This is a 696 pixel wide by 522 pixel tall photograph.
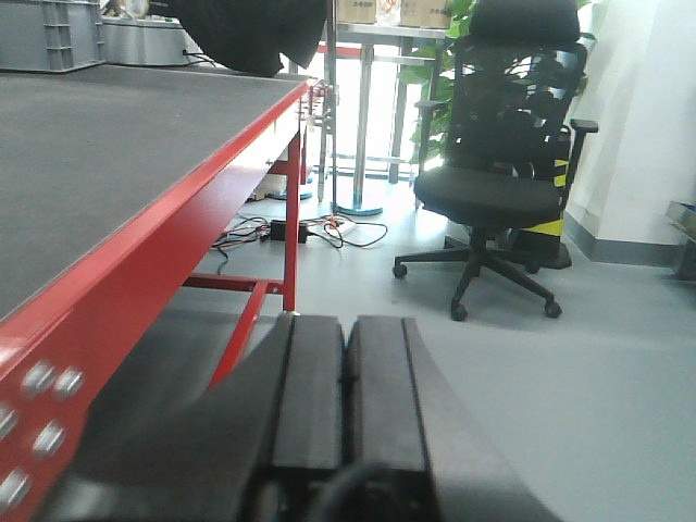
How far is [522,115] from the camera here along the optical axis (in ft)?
6.88

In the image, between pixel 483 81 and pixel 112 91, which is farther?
pixel 483 81

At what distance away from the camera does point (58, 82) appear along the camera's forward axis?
1368 millimetres

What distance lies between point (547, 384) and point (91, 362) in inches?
57.32

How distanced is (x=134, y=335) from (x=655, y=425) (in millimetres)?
1462

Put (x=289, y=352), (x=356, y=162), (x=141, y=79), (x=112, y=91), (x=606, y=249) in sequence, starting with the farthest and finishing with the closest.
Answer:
(x=356, y=162), (x=606, y=249), (x=141, y=79), (x=112, y=91), (x=289, y=352)

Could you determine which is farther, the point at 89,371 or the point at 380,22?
the point at 380,22

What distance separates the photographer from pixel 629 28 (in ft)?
7.55

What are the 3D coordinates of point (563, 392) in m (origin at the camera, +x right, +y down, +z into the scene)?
(0.651, 0.452, 1.546)

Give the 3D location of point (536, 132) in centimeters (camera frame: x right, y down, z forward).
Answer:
(77.1, -39.7, 208.0)

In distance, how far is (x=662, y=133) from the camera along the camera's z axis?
2241 mm

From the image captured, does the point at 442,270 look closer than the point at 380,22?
Yes

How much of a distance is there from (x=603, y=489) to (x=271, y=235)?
65.78 inches

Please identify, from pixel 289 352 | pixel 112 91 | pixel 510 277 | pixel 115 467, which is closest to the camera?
pixel 115 467

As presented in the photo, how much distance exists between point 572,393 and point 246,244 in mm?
1463

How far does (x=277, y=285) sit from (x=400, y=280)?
60.0 centimetres

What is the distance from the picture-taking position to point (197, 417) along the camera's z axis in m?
0.08

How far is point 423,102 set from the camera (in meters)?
2.04

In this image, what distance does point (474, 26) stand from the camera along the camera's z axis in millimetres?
2114

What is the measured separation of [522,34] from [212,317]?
5.119 feet

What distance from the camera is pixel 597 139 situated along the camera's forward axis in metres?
2.49

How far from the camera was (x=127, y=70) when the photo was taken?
5.601ft

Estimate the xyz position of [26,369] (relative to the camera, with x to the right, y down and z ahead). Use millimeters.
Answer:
(-196, 85, 340)
